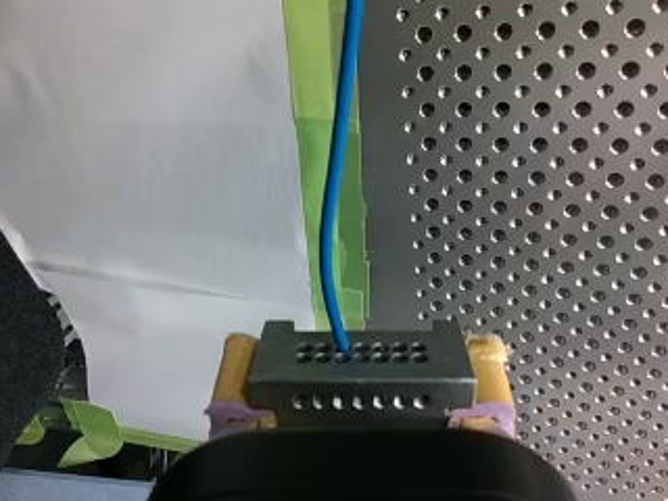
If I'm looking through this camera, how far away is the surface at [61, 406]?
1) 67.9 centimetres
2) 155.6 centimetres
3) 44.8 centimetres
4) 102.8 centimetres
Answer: 1
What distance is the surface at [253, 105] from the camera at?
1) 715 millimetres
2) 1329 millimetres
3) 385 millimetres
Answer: 3
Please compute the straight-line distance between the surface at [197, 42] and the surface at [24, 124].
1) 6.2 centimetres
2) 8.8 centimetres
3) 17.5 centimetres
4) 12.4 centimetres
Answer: 3
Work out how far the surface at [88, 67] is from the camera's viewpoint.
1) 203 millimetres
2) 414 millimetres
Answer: 2
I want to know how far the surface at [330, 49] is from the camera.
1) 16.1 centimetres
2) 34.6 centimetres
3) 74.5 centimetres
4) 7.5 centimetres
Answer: 2
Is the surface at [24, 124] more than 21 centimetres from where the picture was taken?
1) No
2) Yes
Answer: 2
